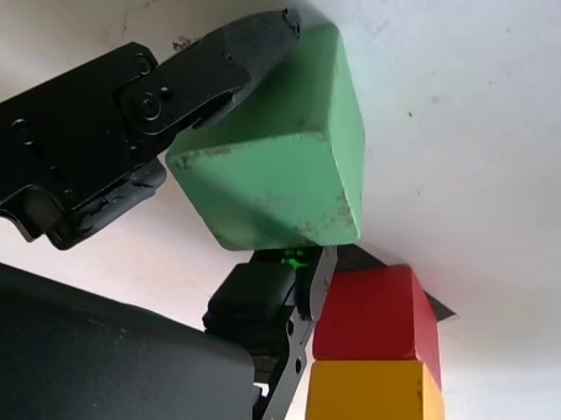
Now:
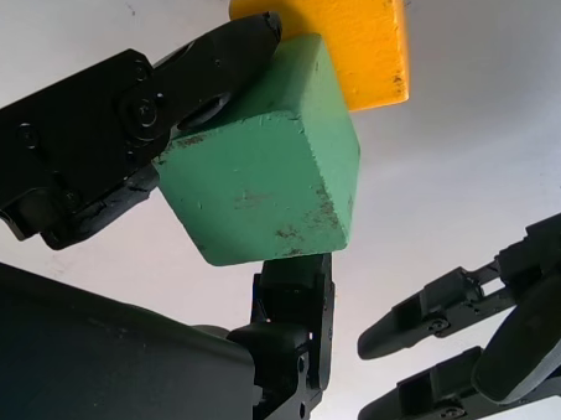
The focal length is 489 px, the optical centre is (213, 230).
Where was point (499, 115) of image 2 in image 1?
[547, 370]
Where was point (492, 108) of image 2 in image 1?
[540, 366]
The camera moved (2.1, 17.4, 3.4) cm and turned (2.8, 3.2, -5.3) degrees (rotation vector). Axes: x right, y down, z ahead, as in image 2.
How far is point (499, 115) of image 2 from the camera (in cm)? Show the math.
Same point in image 1: (547, 370)
Lens distortion: small
With the camera's turn undone = (547, 370) rotated by (-2.8, -3.2, 5.3) degrees = (499, 419)
Disparity in y = 419 - 115 = 304 px
Pixels from centre = 419 - 230 = 189 px
Depth = (focal length * move down - pixels from centre * move ahead) / disparity = (489 * 17.4 - 189 * 3.4) / 304 = (8508.6 - 642.6) / 304 = 7866 / 304 = 25.9 cm
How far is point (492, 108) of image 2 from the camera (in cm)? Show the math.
Same point in image 1: (540, 366)
Lens distortion: small
With the camera's turn undone = (540, 366) rotated by (-2.8, -3.2, 5.3) degrees = (492, 415)
Disparity in y = 415 - 108 = 307 px
Pixels from centre = 415 - 230 = 185 px
Depth = (focal length * move down - pixels from centre * move ahead) / disparity = (489 * 17.4 - 185 * 3.4) / 307 = (8508.6 - 629) / 307 = 7879.6 / 307 = 25.7 cm
